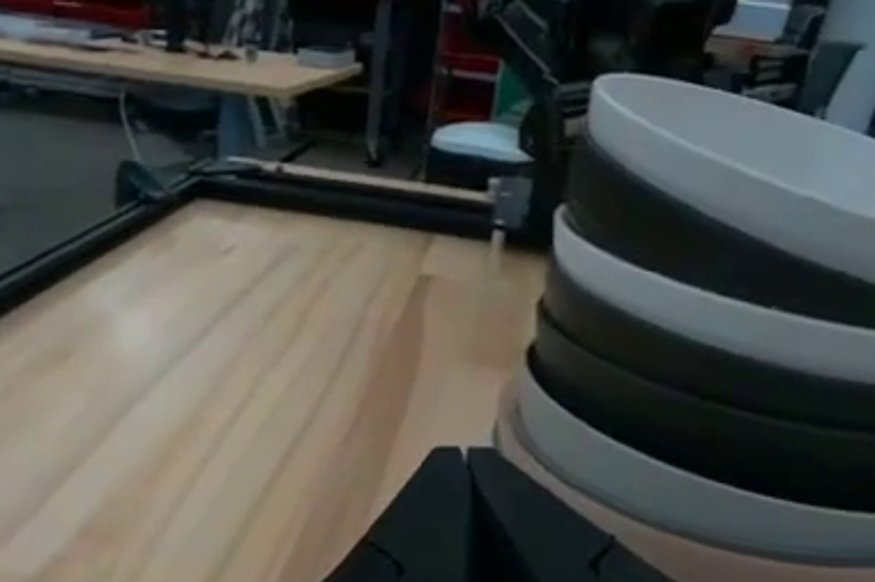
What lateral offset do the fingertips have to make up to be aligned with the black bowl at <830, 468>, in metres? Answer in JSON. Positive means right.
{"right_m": 0.094}
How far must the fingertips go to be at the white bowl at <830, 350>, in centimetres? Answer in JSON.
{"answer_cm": 11.0}
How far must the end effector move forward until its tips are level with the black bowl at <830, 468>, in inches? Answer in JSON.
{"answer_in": 2.7}
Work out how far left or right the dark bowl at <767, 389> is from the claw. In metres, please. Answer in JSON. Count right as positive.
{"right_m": 0.077}
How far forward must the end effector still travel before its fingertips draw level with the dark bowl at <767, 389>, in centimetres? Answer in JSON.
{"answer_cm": 7.1}
